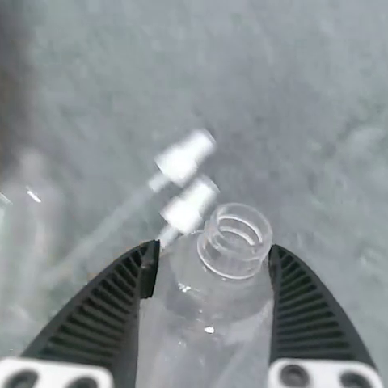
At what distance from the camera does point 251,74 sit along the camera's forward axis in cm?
30.4

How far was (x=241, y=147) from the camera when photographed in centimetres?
29.2

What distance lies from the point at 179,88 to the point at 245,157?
0.076 meters

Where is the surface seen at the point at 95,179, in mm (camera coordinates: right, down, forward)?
(-72, -11, 271)

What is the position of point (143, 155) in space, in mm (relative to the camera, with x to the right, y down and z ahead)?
(-38, -29, 279)

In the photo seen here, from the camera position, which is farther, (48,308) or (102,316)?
(48,308)

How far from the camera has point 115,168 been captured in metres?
0.274

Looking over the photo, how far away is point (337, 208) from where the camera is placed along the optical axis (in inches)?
11.91

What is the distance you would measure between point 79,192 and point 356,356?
0.737 ft

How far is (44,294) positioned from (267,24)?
27.8cm

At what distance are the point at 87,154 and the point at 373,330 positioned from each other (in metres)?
0.269

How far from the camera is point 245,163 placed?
0.954 ft

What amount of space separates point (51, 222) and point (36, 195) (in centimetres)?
2.2

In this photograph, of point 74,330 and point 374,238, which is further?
point 374,238

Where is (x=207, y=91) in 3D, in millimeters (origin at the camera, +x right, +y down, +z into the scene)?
(11, -83, 295)

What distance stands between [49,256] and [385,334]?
0.271 m

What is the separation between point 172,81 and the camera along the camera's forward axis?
29.1 centimetres

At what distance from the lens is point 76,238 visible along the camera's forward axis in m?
0.262

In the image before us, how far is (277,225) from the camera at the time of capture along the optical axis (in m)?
0.289

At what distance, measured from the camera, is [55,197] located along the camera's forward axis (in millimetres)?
264

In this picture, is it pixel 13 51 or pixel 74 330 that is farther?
pixel 13 51
